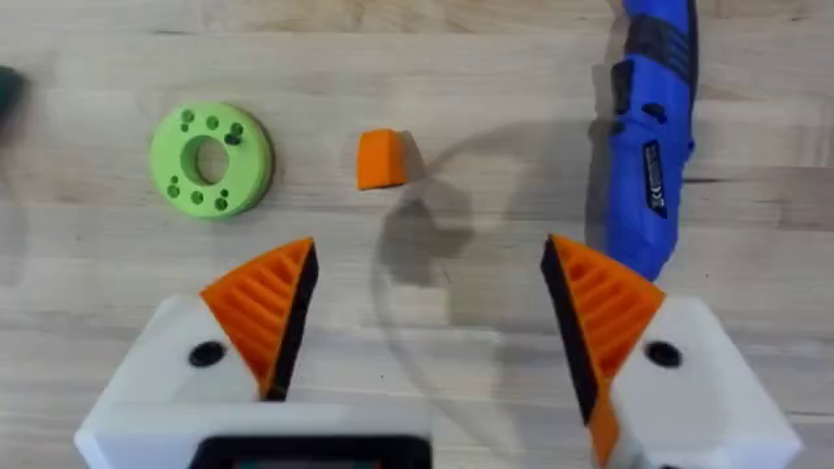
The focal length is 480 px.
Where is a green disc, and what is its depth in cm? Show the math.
Location: (203, 121)
Edges: (151, 160), (271, 160)
Apparent size = 271 - 151 = 120 px
Real size ≈ 9.1 cm
Depth = focal length * real size / apparent size = 480 * 9.1 / 120 = 36.4 cm
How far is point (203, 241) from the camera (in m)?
0.385
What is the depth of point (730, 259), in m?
0.353
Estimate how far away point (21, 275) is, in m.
0.401
